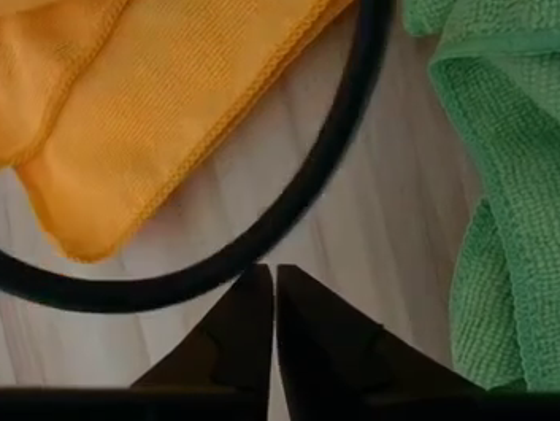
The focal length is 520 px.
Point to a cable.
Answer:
(200, 280)

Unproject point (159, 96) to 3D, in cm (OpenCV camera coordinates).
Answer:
(-4.8, -4.5, 20.0)

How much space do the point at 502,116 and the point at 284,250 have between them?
8.5 centimetres

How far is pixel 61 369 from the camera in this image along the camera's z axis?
0.801ft

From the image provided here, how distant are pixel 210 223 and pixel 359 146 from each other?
66 mm

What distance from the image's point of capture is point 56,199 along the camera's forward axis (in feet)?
0.723

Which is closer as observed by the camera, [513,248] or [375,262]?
[513,248]

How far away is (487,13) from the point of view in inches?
5.07

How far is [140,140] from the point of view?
0.205 meters

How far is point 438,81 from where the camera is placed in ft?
0.508

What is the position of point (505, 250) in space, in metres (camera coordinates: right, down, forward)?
(0.059, 0.010, 0.141)

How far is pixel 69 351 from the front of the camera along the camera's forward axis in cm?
24.1

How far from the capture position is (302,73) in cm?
18.5

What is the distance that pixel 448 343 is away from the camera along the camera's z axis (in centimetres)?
17.3

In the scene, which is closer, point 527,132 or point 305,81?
point 527,132

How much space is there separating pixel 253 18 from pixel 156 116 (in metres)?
0.055

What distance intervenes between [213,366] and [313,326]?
0.80 inches

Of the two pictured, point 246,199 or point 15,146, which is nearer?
point 246,199
